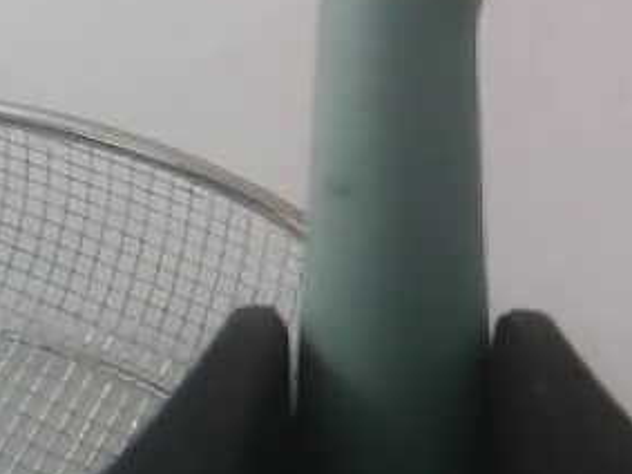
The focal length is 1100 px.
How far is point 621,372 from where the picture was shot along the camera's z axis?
35.0 centimetres

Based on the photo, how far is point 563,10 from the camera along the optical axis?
16.48 inches

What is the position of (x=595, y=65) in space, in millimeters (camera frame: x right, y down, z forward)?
(105, -64, 406)

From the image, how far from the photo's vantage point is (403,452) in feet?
0.338

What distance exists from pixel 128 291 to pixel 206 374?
25.4cm

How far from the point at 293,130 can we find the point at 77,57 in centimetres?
8.7

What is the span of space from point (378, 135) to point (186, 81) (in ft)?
1.006

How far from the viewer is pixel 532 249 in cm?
37.1

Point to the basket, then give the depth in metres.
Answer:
[7, 124], 0.323 metres

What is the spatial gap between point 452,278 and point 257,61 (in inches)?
12.28

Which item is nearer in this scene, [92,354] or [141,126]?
[92,354]

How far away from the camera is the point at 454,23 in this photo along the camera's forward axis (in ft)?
0.344

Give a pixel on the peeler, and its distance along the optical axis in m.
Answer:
(394,280), 0.103 m

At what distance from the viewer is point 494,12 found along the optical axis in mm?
418

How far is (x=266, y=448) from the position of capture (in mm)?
101

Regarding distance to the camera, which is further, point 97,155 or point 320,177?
point 97,155

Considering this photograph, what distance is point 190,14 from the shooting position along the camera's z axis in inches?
16.47

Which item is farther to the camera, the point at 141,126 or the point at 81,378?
the point at 141,126

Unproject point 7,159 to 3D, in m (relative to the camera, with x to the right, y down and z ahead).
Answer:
(-0.093, -0.024, 0.339)
